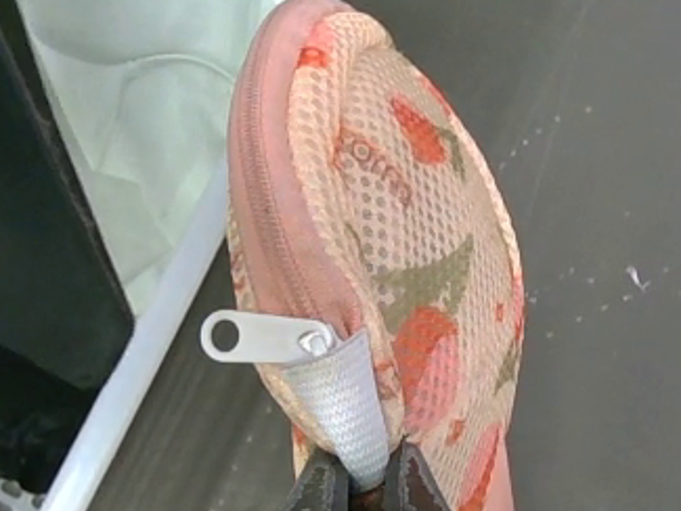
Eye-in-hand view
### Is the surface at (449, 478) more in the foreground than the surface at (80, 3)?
yes

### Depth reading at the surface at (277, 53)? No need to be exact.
157 millimeters

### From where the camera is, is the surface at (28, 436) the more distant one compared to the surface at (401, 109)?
yes

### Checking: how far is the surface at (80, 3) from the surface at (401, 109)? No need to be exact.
160 millimeters

